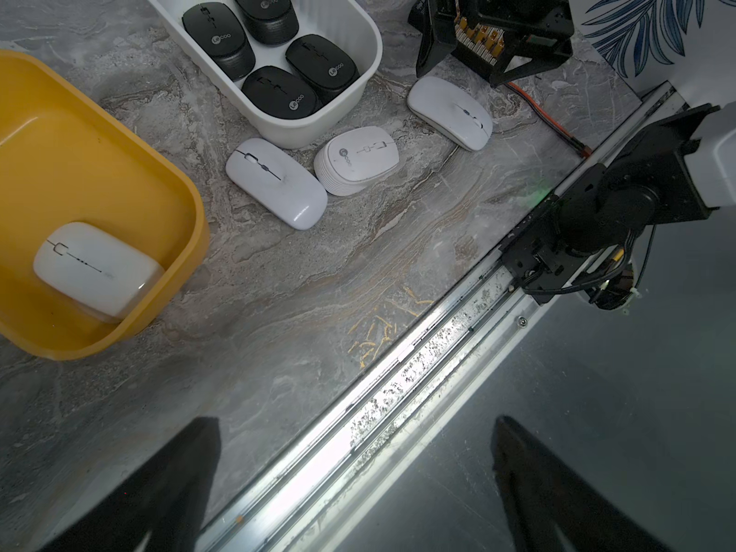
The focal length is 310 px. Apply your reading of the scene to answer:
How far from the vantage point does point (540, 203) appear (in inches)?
15.54

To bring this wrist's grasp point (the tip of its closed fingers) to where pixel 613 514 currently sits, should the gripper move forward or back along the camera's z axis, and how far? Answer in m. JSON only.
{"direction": "back", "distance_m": 0.033}

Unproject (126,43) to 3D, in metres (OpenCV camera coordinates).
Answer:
(-0.271, -0.244, 0.325)

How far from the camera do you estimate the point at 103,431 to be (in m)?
0.27

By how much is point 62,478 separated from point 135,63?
0.39 metres

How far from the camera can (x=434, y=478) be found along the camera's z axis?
31.3 cm

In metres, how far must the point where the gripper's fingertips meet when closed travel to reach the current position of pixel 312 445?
0.23

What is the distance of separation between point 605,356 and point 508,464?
363 millimetres

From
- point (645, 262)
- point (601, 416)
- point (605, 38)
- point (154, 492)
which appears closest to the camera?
point (154, 492)

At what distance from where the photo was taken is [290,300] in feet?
1.04

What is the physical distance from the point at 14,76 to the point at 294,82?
0.25 meters

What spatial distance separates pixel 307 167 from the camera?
1.125 ft

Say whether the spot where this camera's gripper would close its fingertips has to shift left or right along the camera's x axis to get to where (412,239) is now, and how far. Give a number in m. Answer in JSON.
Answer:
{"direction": "right", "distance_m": 0.054}

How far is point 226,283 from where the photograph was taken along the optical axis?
0.31m

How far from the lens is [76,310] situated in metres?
0.27

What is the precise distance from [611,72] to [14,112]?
2.412 ft

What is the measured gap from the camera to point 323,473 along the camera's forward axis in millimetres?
296

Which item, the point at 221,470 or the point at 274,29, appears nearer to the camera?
the point at 221,470

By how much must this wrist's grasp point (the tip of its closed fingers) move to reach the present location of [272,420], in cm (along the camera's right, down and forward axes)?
(-8.8, 8.1, 19.8)

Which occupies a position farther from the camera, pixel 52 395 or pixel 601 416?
pixel 601 416

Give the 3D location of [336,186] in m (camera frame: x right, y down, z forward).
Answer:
(-0.035, -0.090, 0.326)

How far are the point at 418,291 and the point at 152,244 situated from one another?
0.28m

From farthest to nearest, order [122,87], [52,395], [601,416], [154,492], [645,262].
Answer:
[645,262] → [601,416] → [122,87] → [52,395] → [154,492]

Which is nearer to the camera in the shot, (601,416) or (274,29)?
(274,29)

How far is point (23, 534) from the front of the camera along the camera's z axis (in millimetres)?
245

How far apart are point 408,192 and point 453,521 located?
0.32m

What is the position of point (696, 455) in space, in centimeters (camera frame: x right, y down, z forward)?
(37.2, 19.0, 37.4)
